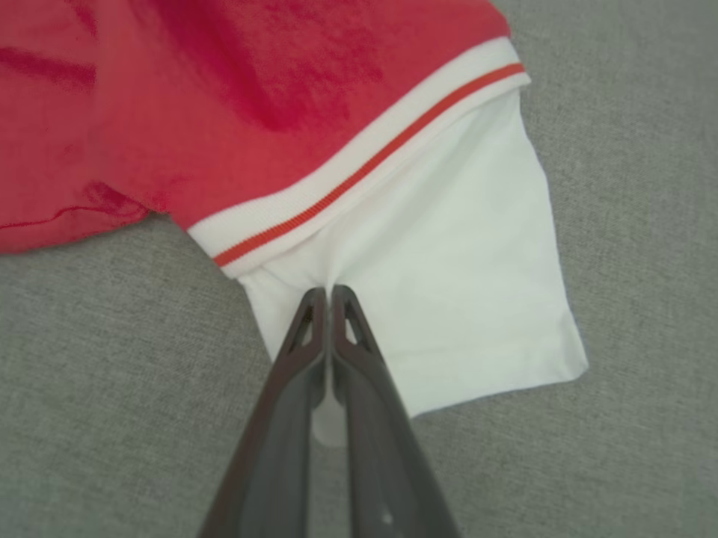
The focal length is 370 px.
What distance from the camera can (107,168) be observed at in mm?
110

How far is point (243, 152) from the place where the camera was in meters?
0.121

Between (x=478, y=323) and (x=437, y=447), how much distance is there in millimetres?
45

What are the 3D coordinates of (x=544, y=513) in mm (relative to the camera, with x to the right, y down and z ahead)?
(63, 84, 132)

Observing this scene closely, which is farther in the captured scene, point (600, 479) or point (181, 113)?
point (600, 479)

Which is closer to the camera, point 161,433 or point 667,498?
point 161,433

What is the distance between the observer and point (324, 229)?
12.1 centimetres

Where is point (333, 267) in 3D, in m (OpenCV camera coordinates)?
(-0.008, 0.000, 0.119)

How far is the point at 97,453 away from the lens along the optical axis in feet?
0.350

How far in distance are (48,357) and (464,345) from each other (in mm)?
140

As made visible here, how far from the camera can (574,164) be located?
0.550 ft

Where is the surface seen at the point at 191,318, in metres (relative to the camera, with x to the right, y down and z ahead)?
(-0.057, 0.017, 0.119)

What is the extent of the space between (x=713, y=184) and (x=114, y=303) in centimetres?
26.3

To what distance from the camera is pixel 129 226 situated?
0.396 feet

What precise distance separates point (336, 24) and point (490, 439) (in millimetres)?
156

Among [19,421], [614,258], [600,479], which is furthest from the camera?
[614,258]

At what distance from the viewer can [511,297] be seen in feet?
0.457

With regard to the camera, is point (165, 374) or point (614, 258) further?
point (614, 258)

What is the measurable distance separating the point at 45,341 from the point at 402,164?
0.133 metres

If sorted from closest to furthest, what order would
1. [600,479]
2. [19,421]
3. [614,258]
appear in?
[19,421] < [600,479] < [614,258]

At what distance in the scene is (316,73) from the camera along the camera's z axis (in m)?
0.128

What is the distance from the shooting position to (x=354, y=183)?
12.3 centimetres

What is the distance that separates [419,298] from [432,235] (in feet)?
0.075
